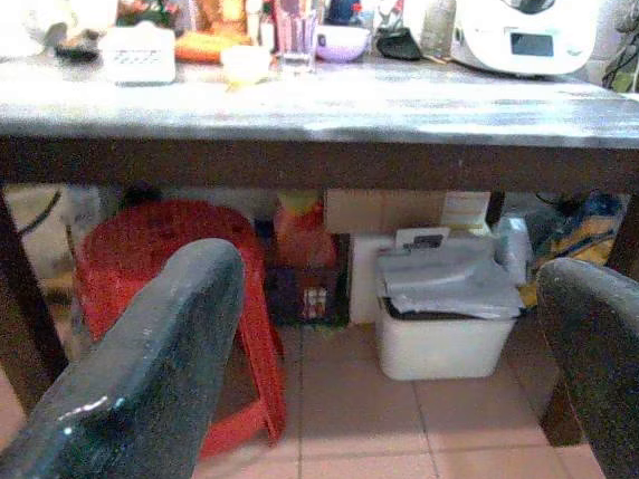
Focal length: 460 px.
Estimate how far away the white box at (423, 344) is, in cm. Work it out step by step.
Actual size ≈ 29.3 cm
Opposite edges: (378, 338), (500, 355)
Apparent size = sqrt((500 - 378)^2 + (355 - 338)^2) = 123 px
Distance = focal length * actual size / apparent size = 460 * 29.3 / 123 = 109.6 cm
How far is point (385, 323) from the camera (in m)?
1.01
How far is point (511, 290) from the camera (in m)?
1.02
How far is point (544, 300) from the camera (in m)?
0.10
